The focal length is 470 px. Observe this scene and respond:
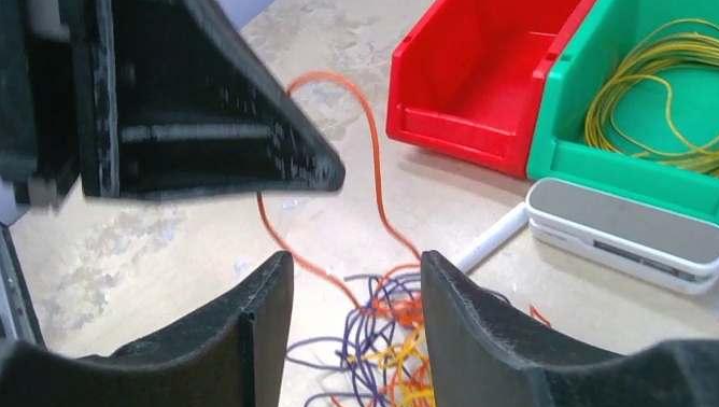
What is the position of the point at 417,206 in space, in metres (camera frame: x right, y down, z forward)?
(0.045, 0.002, 0.365)

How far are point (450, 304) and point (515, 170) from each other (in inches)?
9.33

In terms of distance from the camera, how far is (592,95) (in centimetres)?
32.8

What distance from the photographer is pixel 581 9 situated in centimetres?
31.1

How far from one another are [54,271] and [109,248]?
72 millimetres

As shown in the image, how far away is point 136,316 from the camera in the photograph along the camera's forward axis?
1.339 feet

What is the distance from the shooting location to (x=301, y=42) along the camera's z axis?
1.884ft

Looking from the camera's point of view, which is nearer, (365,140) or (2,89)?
(2,89)

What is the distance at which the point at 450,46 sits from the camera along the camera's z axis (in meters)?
0.39

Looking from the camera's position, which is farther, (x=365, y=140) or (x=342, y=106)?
(x=342, y=106)

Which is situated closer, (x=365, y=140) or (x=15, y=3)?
(x=15, y=3)

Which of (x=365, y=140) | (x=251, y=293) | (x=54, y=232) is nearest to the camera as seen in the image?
(x=251, y=293)

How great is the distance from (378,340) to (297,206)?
0.15 m

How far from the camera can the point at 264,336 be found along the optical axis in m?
0.10

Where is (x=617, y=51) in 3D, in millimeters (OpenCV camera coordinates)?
(190, -112, 343)

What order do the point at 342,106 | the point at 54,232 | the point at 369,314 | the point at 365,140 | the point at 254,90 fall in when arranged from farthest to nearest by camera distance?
1. the point at 54,232
2. the point at 342,106
3. the point at 365,140
4. the point at 369,314
5. the point at 254,90

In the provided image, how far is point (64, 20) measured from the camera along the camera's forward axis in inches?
4.42

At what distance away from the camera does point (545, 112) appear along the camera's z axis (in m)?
0.29

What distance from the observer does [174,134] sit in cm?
14.6

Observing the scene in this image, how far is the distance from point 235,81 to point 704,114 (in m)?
0.32

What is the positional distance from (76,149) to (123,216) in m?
0.41

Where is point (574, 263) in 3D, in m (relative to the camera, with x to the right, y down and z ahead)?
(0.136, 0.038, 0.294)

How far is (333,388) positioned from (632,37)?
34.1 cm
